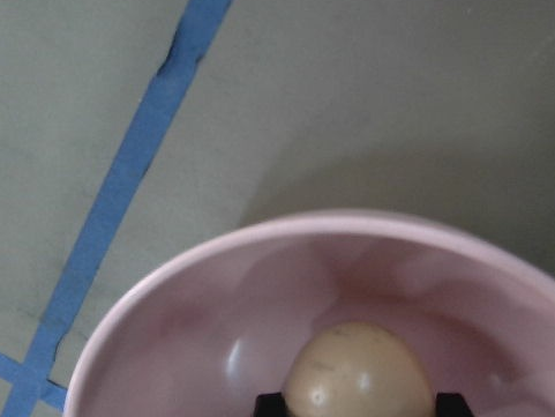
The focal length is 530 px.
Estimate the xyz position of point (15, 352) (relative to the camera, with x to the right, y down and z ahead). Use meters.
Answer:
(-0.091, 0.050, 0.191)

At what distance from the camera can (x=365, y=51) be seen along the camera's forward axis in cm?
13.9

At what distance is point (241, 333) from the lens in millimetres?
159

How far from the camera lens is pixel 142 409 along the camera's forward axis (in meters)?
0.14

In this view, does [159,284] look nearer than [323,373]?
Yes

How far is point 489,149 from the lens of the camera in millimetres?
138

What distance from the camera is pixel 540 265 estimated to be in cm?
14.4

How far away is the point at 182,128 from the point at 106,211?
0.04 meters

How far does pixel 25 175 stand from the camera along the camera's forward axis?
170mm

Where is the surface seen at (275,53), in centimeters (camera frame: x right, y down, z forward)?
(0.0, -4.1, 14.4)

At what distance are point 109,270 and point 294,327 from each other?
0.06 m

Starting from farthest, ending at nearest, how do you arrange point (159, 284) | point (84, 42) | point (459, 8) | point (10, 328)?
1. point (10, 328)
2. point (84, 42)
3. point (459, 8)
4. point (159, 284)

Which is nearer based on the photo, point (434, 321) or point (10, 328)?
point (434, 321)

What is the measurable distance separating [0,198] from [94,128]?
0.04 metres

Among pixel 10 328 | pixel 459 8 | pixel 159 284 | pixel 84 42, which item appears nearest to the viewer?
pixel 159 284

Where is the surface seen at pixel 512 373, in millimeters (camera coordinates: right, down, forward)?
(65, 46, 141)

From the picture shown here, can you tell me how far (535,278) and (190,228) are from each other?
0.330ft

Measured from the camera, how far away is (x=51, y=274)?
0.585ft

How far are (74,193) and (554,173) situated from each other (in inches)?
5.45

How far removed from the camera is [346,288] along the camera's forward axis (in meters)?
0.15

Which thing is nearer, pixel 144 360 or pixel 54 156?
pixel 144 360

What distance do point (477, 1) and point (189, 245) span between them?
0.10 m

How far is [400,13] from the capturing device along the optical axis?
0.443 feet
